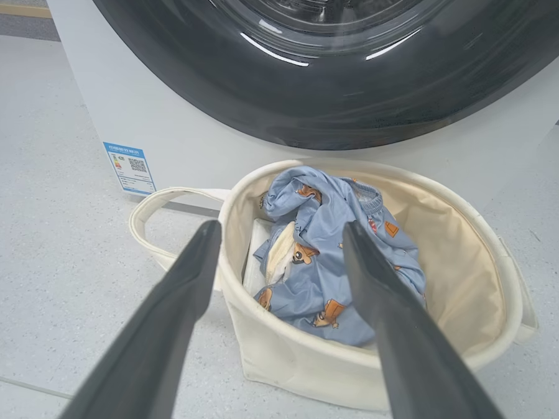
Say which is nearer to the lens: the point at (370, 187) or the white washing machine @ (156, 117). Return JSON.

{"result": "point at (370, 187)"}

